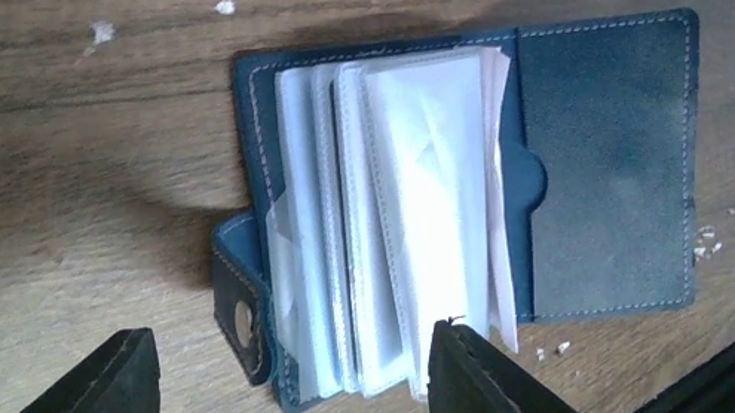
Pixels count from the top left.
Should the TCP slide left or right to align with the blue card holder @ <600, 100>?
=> right
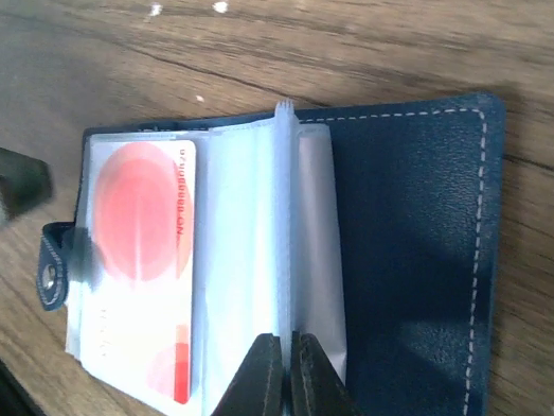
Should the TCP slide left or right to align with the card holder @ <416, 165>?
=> right
